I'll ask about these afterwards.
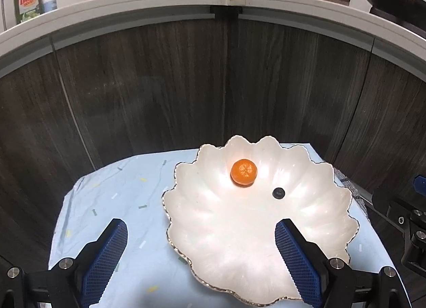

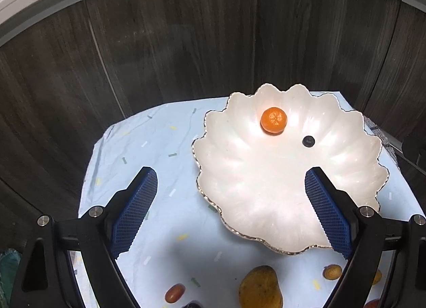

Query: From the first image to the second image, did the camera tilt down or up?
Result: down
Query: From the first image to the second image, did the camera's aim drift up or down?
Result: down
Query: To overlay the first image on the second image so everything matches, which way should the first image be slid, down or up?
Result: up
